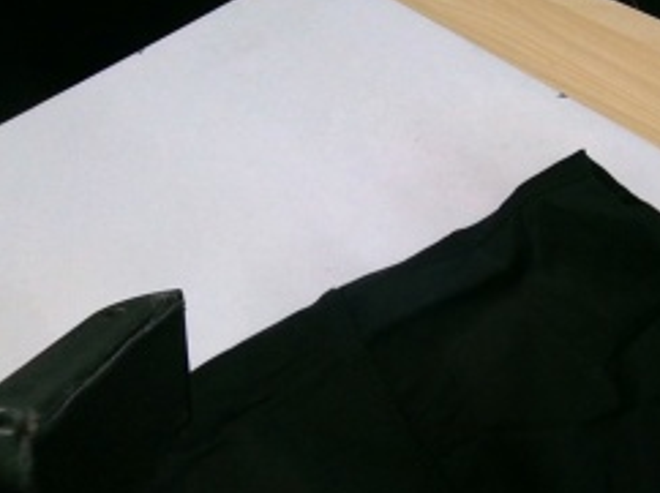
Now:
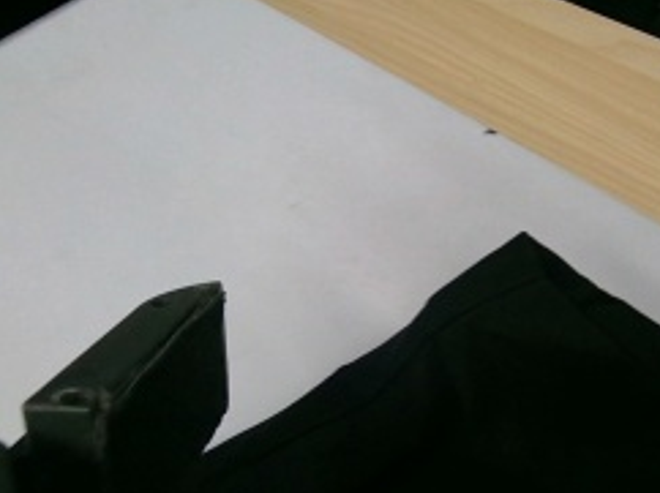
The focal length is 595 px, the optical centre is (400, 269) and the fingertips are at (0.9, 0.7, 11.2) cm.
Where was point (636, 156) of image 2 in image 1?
out of view
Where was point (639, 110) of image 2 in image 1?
out of view
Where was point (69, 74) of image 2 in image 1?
[247, 46]
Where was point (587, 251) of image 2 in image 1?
[630, 176]
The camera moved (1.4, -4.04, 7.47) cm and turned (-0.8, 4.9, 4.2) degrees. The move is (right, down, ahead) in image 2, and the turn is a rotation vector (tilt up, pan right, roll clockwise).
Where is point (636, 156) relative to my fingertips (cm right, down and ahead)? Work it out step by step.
Match in image 1: out of view, so can't triangulate
Estimated depth ≈ 20.4 cm
Right of the camera = (x - centre x) × depth / focal length = (636 - 400) × 20.4 / 595 = 8.1 cm
Down from the camera = (y - centre y) × depth / focal length = (156 - 269) × 20.4 / 595 = -3.9 cm
Offset = (right, down, depth) - fingertips = (8.1, -3.9, 20.4) - (0.9, 0.7, 11.2) = (7.2, -4.6, 9.2) cm
Would the fingertips close on that exact spot? no
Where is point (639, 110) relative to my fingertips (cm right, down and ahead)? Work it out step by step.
Match in image 1: out of view, so can't triangulate
Estimated depth ≈ 21.6 cm
Right of the camera = (x - centre x) × depth / focal length = (639 - 400) × 21.6 / 595 = 8.7 cm
Down from the camera = (y - centre y) × depth / focal length = (110 - 269) × 21.6 / 595 = -5.8 cm
Offset = (right, down, depth) - fingertips = (8.7, -5.8, 21.6) - (0.9, 0.7, 11.2) = (7.8, -6.5, 10.4) cm
Would the fingertips close on that exact spot? no
